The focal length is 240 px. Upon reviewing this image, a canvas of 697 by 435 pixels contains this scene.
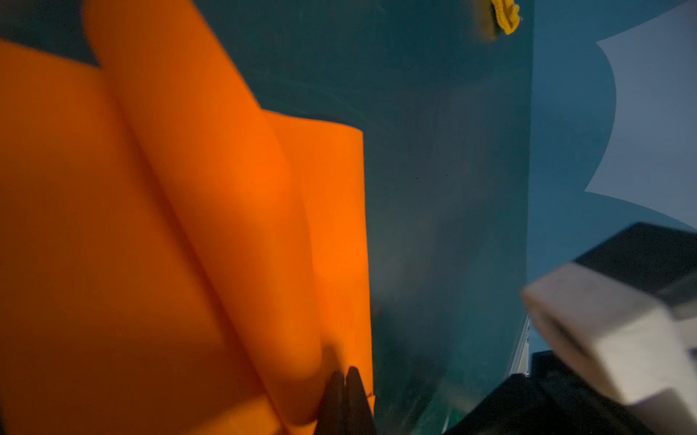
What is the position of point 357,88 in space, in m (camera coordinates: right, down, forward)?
(0.005, -0.053, 0.097)

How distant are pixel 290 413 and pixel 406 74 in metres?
0.141

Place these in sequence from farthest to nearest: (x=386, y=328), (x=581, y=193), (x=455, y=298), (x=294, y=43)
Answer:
(x=581, y=193) → (x=455, y=298) → (x=386, y=328) → (x=294, y=43)

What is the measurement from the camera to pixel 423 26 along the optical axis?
0.433ft

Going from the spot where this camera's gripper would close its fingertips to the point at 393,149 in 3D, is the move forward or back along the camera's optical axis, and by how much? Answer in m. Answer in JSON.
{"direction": "forward", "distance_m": 0.022}

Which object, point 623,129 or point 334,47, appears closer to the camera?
point 334,47

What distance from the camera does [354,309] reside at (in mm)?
95

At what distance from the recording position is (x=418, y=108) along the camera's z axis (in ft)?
0.434

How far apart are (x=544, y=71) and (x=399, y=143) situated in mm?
449

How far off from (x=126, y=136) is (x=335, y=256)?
0.202 feet

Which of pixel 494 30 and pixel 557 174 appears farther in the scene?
pixel 557 174

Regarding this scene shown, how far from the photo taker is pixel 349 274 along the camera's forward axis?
9.2 cm

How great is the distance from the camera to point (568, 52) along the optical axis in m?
0.374

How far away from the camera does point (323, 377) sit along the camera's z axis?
8.0 cm

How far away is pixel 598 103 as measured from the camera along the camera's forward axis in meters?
0.374

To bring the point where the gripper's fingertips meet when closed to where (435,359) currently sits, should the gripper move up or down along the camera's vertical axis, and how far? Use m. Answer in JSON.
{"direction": "down", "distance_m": 0.031}

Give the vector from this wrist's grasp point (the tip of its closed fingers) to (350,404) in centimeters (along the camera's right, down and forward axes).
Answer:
(0.2, -0.2, -2.1)

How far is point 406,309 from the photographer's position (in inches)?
5.13

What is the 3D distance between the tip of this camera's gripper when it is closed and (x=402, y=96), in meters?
0.119

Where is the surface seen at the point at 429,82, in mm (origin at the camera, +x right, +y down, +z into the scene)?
(48, -79, 139)

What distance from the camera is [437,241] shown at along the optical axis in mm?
159

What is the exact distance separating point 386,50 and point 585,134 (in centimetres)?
46.8

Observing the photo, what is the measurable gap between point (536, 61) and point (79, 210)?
0.560m

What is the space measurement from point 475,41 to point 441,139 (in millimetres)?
100

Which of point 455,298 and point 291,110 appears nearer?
point 291,110

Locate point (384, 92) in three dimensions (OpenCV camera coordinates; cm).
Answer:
(1.7, -5.8, 10.9)

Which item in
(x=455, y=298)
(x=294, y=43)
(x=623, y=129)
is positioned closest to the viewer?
(x=294, y=43)
